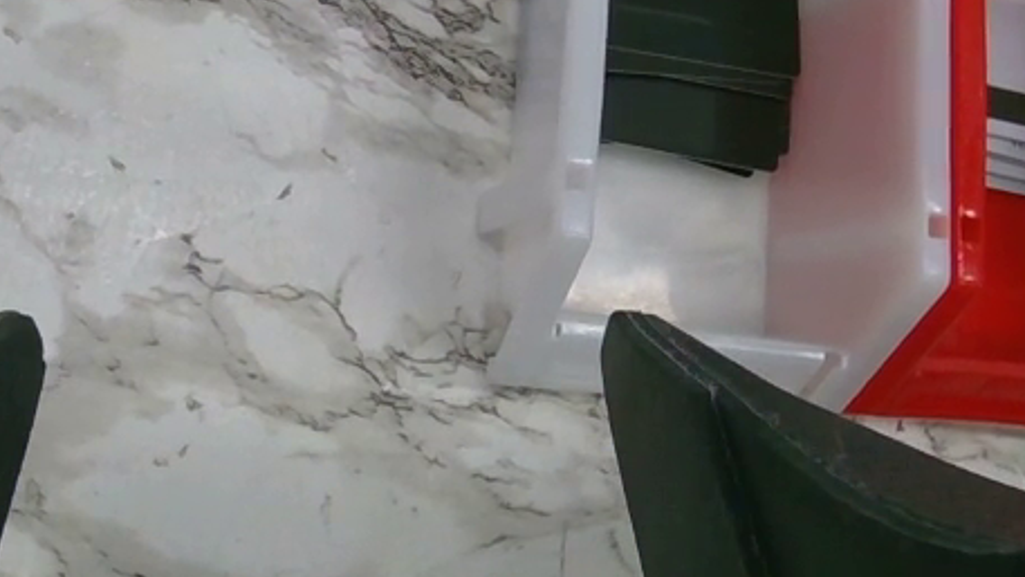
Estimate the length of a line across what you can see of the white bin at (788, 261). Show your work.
Physical size: about 12.7 cm
Opposite edges: (519, 73), (946, 102)
Size in the image = sqrt((946 - 519)^2 + (102 - 73)^2) = 428 px
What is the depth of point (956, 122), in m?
0.283
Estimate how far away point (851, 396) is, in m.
0.311
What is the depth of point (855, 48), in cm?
31.7
